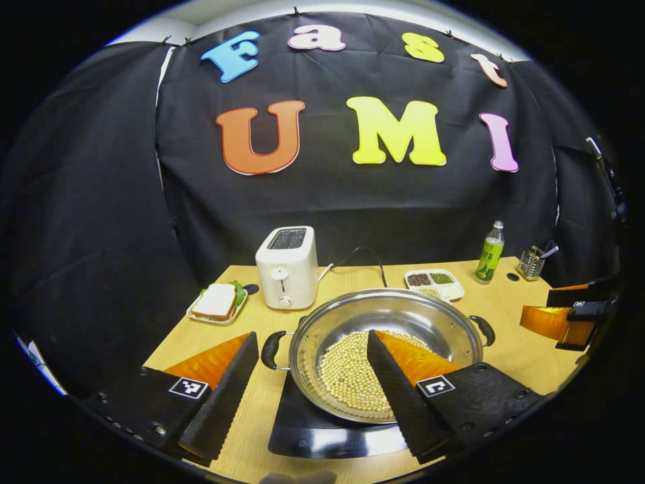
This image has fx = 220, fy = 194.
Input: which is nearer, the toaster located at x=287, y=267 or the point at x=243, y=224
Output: The toaster located at x=287, y=267 is closer to the camera.
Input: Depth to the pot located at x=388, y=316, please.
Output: About 348 mm.
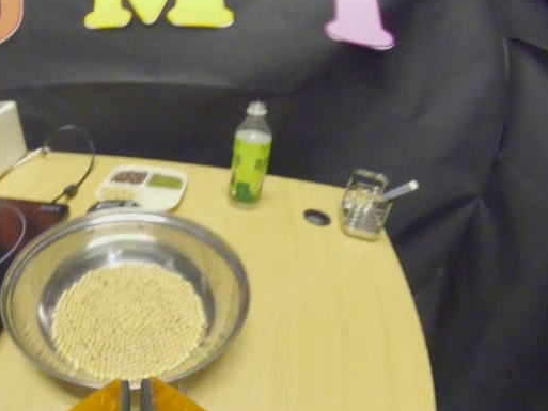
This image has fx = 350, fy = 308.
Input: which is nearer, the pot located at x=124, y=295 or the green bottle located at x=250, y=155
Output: The pot is closer to the camera.
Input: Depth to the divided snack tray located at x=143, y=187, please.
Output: About 616 mm.
